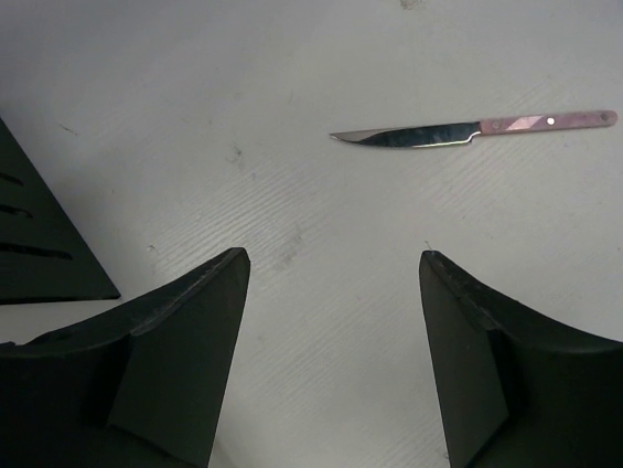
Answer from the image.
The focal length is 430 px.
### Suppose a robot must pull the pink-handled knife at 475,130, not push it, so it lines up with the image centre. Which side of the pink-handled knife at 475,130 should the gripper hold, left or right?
left

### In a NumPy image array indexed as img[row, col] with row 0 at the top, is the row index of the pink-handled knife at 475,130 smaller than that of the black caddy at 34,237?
yes

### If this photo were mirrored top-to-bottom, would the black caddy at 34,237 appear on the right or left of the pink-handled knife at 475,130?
left

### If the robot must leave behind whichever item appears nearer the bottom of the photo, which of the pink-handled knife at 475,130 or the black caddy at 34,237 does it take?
the pink-handled knife

